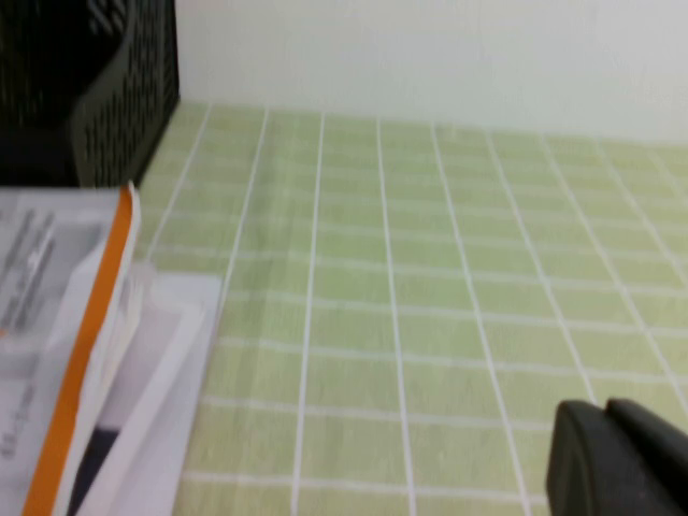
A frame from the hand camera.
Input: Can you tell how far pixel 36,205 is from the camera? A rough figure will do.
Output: roughly 30 centimetres
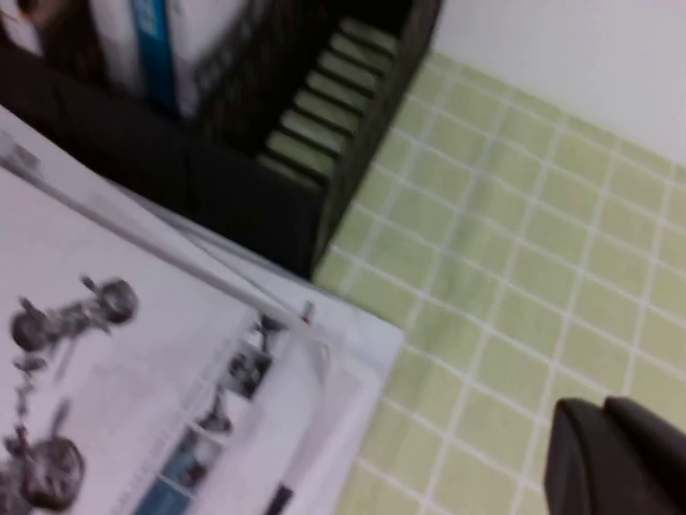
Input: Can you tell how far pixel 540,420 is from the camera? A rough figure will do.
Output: roughly 42 centimetres
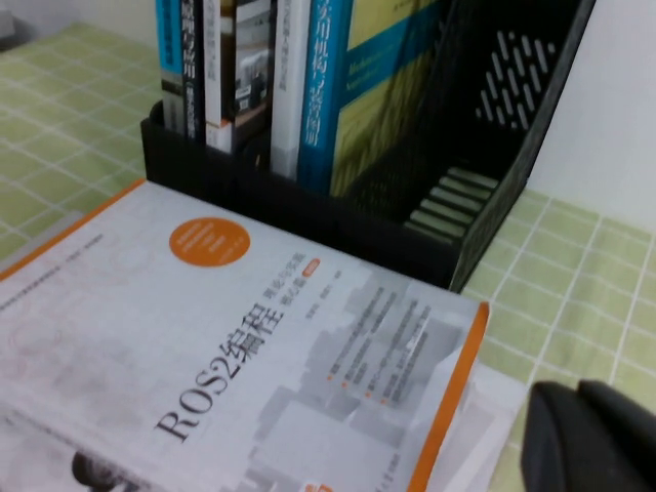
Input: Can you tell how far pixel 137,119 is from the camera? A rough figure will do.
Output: roughly 62 centimetres
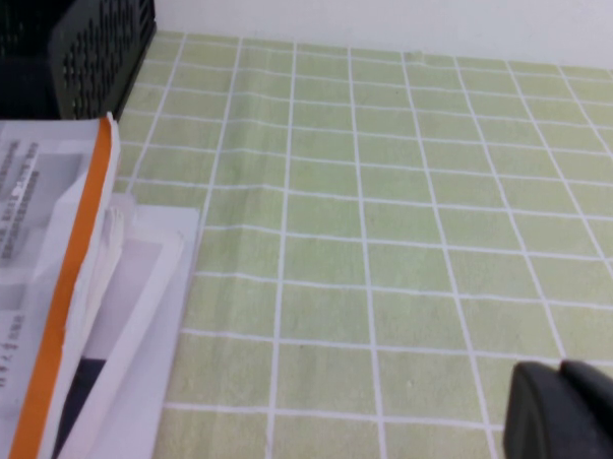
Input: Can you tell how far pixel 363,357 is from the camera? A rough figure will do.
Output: roughly 30 centimetres
